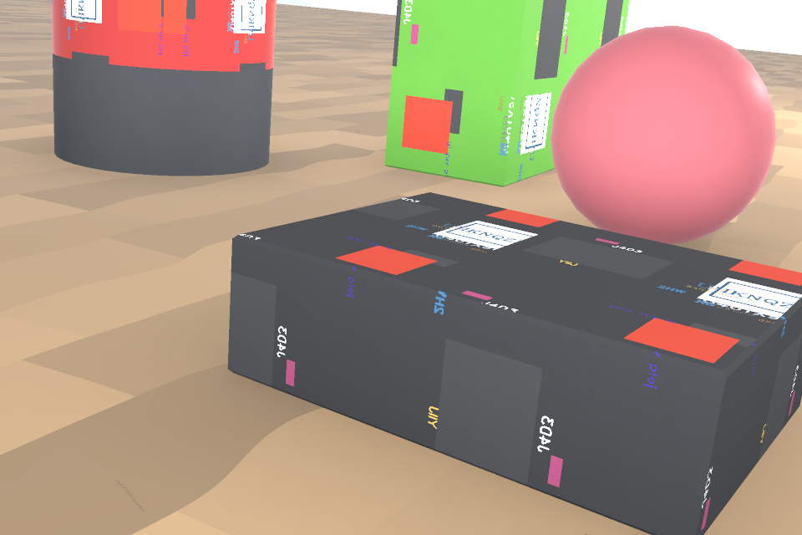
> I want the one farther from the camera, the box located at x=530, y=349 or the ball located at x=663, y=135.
ball
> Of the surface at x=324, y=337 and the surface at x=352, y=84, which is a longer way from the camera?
surface at x=352, y=84
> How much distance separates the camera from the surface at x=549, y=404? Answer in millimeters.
145
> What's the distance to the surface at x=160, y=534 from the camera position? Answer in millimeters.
129
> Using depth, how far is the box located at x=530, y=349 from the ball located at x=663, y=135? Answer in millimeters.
152
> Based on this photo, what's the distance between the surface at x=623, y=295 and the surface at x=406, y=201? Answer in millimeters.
72
